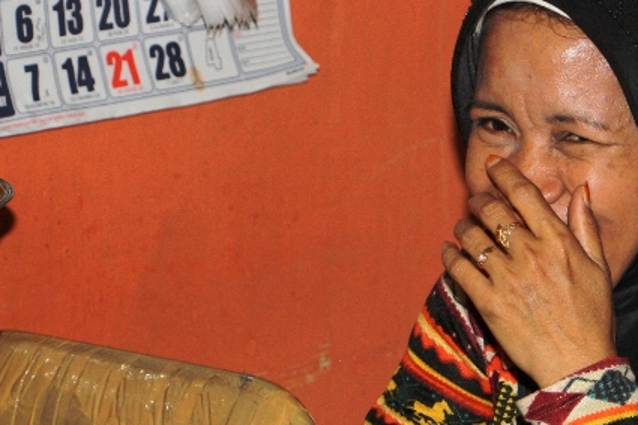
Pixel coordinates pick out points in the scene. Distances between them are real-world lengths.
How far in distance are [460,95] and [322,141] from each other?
1.23 m

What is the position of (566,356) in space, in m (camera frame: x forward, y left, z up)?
(1.71, -0.30, -0.17)

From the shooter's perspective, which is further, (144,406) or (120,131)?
(120,131)

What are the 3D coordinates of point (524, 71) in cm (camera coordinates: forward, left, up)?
(181, -26, 18)

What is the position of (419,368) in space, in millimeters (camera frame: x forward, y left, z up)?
(2051, -142, -222)

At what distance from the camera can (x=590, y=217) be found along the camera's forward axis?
70.7 inches

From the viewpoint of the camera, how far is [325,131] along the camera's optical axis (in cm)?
328

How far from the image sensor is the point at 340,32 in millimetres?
3255

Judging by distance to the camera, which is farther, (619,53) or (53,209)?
(53,209)

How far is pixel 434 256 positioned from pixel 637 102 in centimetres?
170

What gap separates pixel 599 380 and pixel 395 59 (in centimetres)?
176

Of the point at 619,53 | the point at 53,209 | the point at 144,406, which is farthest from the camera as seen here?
the point at 53,209

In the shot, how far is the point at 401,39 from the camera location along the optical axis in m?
3.35

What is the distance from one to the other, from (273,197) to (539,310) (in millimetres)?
1541

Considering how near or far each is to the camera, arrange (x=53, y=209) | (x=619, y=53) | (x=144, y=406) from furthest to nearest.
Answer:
1. (x=53, y=209)
2. (x=144, y=406)
3. (x=619, y=53)

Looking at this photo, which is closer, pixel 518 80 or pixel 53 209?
pixel 518 80

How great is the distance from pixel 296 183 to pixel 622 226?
1.49m

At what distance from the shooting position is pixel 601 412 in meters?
1.65

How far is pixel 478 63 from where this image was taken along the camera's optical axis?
6.46ft

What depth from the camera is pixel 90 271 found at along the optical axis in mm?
2968

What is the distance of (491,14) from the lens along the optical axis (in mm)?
1903

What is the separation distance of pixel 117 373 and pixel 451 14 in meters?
1.48

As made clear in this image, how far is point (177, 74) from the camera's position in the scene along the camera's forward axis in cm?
303
